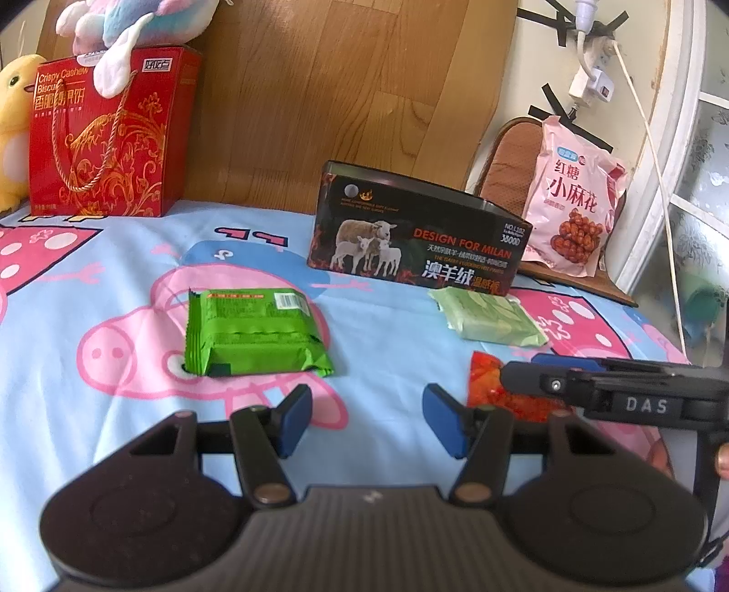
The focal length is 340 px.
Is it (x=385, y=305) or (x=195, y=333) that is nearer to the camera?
(x=195, y=333)

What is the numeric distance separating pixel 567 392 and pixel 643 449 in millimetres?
131

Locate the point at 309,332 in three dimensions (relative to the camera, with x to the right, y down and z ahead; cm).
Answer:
(-3.5, 1.1, 18.7)

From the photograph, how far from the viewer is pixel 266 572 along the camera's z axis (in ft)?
0.129

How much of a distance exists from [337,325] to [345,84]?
1.097ft

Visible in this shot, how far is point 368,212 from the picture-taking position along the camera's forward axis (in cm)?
26.5

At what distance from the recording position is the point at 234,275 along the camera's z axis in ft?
0.794

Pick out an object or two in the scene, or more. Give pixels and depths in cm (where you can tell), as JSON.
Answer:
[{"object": "big pink snack bag", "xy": [574, 200], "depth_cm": 41.5}, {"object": "plush toy", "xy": [136, 17]}, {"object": "orange-red packet", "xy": [485, 382], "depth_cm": 20.1}, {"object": "bright green packet", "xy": [255, 337], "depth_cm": 16.7}, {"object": "red gift box", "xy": [105, 132]}, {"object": "cartoon bedsheet", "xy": [114, 283], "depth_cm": 19.1}]

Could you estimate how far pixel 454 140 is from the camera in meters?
0.438

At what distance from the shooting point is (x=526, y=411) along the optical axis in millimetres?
181

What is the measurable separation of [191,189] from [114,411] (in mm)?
369

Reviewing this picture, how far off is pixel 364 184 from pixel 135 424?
225 millimetres

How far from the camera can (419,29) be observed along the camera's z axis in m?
0.325

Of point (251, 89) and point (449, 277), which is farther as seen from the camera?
point (251, 89)

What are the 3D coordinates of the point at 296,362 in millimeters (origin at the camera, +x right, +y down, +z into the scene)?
(-39, 26, 173)

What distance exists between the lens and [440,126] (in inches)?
16.54

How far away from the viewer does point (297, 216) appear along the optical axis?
1.301 ft

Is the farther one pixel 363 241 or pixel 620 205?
pixel 620 205
